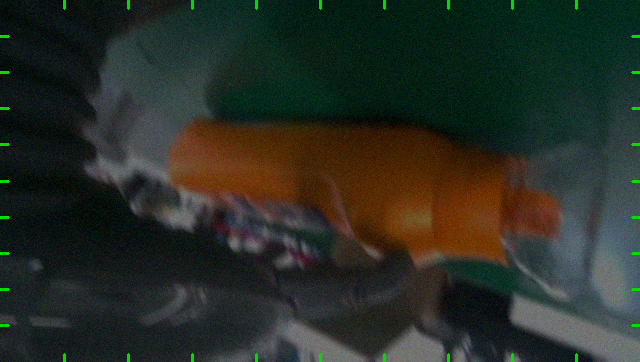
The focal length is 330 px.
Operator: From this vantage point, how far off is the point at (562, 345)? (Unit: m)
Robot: 0.626 m.
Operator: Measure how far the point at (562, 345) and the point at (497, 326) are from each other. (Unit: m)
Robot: 0.113 m.
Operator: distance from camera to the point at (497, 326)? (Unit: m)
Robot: 0.672 m.
